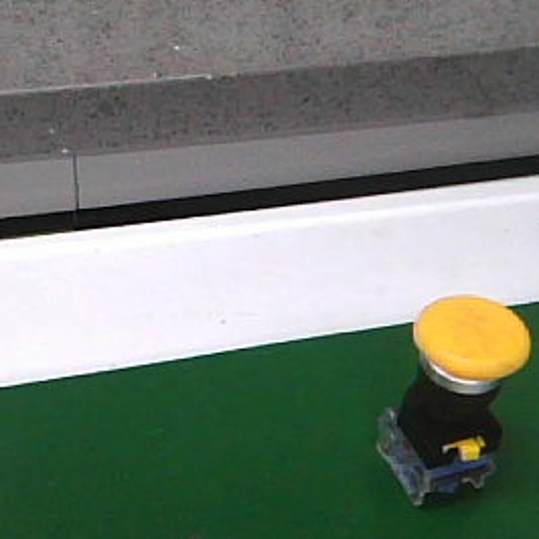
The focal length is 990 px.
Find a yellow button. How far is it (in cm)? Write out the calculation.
Position in the image: (473, 337)
Edges: (416, 338), (529, 338)
Size in the image = 529 - 416 = 113 px
True size ≈ 3.6 cm
Distance from the camera = focal length · true size / size in the image = 990 · 3.6 / 113 = 31.5 cm
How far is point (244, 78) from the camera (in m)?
0.54
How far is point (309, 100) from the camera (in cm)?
55.6
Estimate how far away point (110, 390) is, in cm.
41.0
